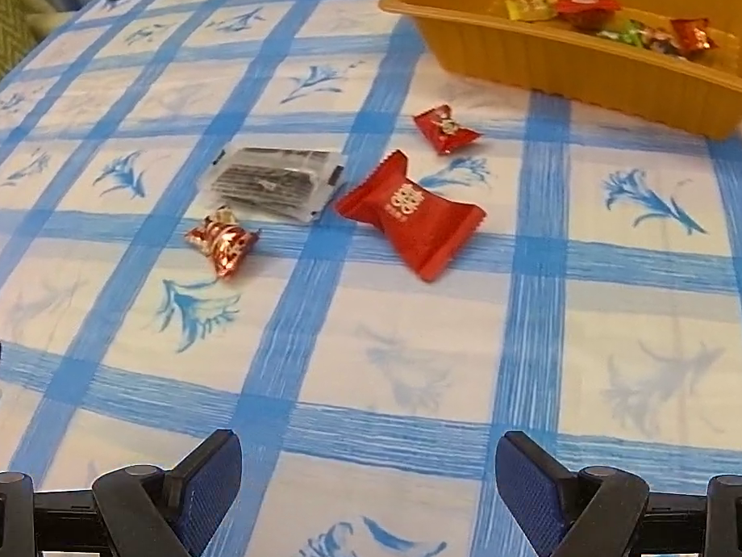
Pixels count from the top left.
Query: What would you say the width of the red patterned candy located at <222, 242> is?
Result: 1.1 inches
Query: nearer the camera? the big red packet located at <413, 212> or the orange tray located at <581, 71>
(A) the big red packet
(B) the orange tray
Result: A
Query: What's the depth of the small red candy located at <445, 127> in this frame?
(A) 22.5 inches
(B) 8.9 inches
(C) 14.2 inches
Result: C
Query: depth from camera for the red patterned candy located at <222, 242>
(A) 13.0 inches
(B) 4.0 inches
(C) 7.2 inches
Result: A
